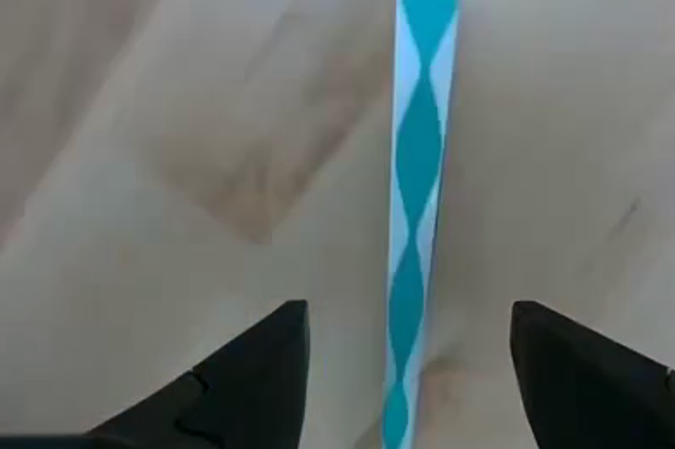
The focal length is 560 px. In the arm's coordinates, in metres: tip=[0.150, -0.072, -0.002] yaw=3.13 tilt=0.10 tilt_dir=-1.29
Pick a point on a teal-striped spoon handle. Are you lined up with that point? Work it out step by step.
Teal-striped spoon handle: pixel (421, 45)
Going straight down, the gripper lands at: (409, 306)
Gap right in the picture: about 0.001 m
Gap up in the picture: about 0.053 m
Picture right, in the arm's axes = (cos(yaw), sin(yaw)) = (cos(3.13), sin(3.13)) = (-1.000, 0.012)
Picture up, in the arm's axes = (-sin(yaw), cos(yaw)) = (-0.012, -1.000)
Move = gap right * picture right + gap up * picture up = 0.001 * (-1.000, 0.012) + 0.053 * (-0.012, -1.000) = (-0.002, -0.053) m
New position = tip + move = (0.150, -0.072) + (-0.002, -0.053) = (0.148, -0.125) m
Length of the move = sqrt((-0.002)^2 + (-0.053)^2) = 0.053 m
Lined up (within 0.02 m)? 0.053 >= 0.02, so no
